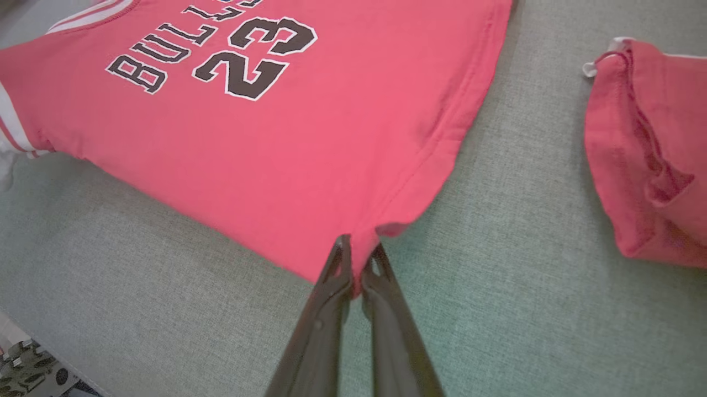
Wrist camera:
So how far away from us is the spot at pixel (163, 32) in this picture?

About 9.3 inches.

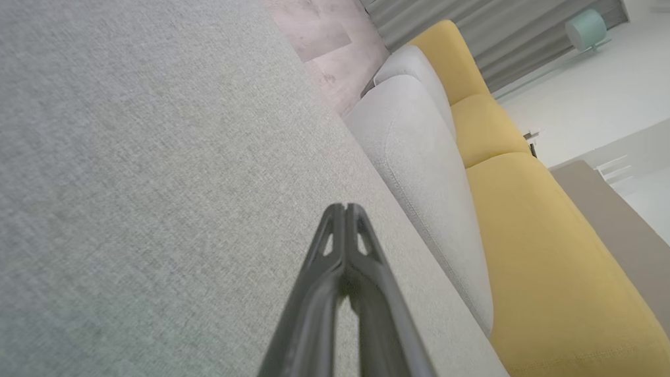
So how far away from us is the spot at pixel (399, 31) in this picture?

About 128.6 inches.

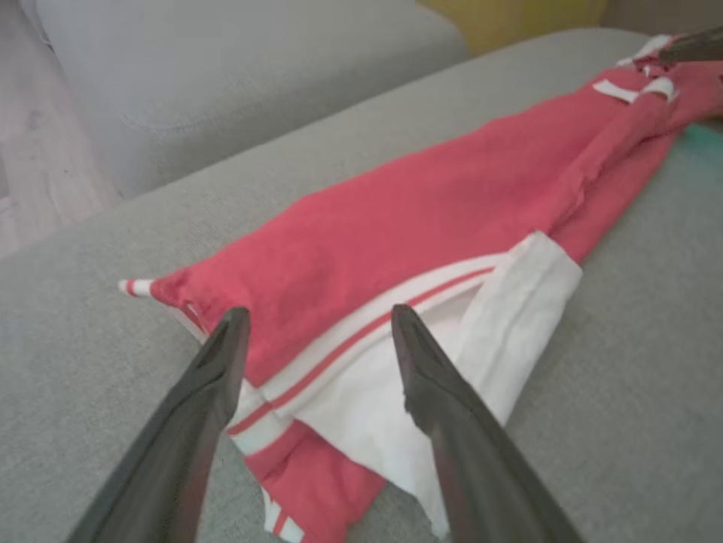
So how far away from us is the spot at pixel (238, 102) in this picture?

About 16.8 inches.

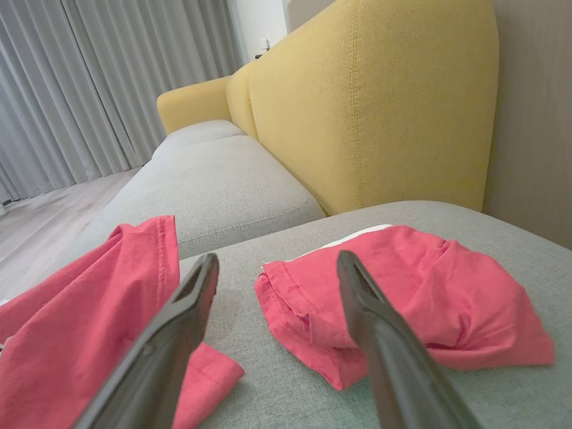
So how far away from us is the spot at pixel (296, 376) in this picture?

About 7.4 inches.

